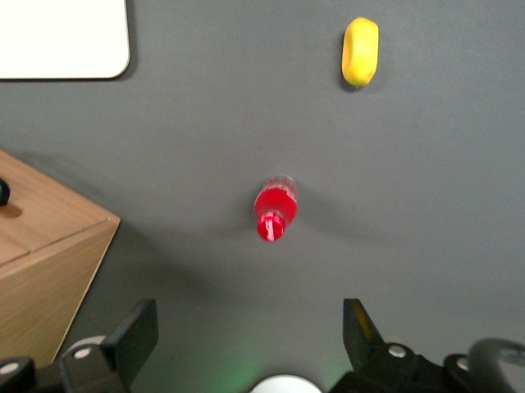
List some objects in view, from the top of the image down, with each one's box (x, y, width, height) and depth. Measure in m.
white rectangular board: [0, 0, 130, 79]; 0.466 m
wooden box: [0, 151, 120, 216]; 0.384 m
red bottle: [254, 176, 43, 66]; 0.349 m

